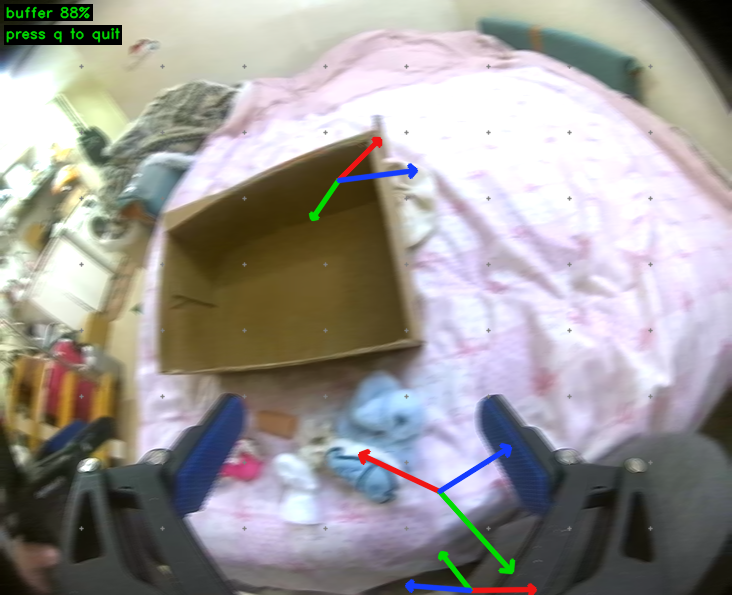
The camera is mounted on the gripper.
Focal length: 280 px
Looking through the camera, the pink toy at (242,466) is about 24.0 cm away.
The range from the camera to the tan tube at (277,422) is 27.5 cm.
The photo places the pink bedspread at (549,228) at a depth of 27.6 cm.
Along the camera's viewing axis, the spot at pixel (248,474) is 24.4 cm out.
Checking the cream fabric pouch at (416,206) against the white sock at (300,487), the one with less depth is the white sock.
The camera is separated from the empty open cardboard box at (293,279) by 33.5 cm.
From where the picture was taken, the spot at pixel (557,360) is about 19.0 cm away.
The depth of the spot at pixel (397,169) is 32.4 cm.
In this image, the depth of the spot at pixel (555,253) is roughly 26.2 cm.
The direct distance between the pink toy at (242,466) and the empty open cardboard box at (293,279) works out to 22.4 cm.
